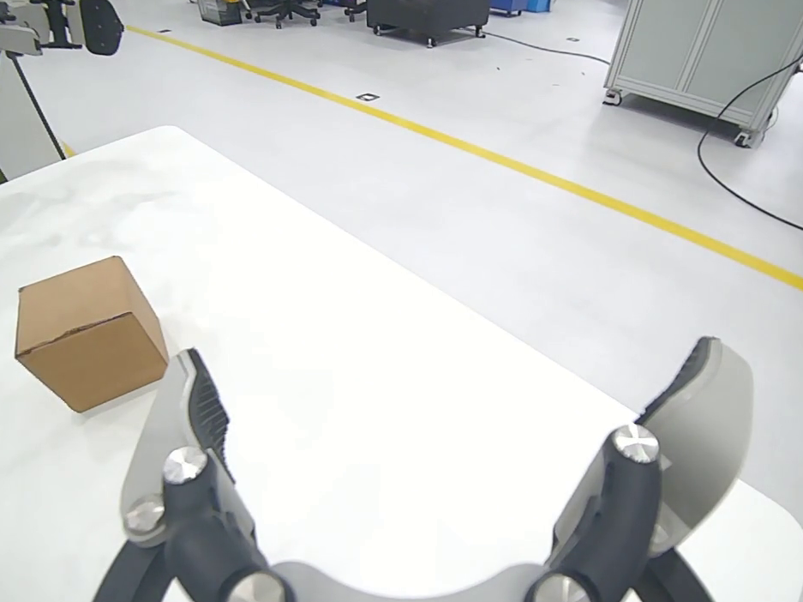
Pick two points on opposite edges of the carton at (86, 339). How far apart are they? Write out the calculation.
Actual size ~ 11.3 cm
Edges: (60, 274), (111, 399)
Size in pixels = sqrt((111 - 60)**2 + (399 - 274)**2) = 135 px
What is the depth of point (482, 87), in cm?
266.6
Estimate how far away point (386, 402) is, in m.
0.362
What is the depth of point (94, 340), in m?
0.303
